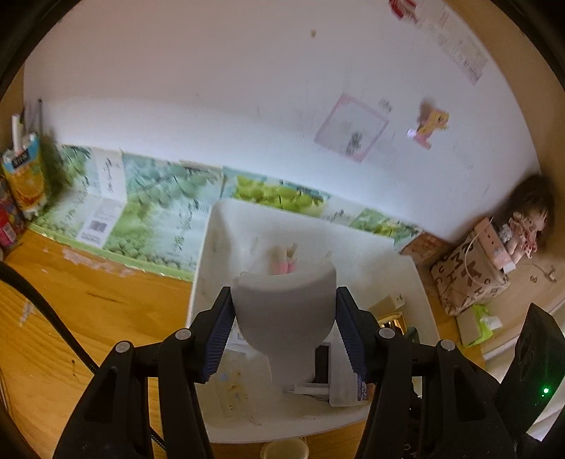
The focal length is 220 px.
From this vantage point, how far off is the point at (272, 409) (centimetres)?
18 cm
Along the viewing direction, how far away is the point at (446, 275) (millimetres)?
414 mm
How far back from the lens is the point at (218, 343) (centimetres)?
8 cm
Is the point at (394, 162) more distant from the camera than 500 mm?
no
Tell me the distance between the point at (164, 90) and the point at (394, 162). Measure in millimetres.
305 mm
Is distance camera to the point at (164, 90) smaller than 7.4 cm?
no
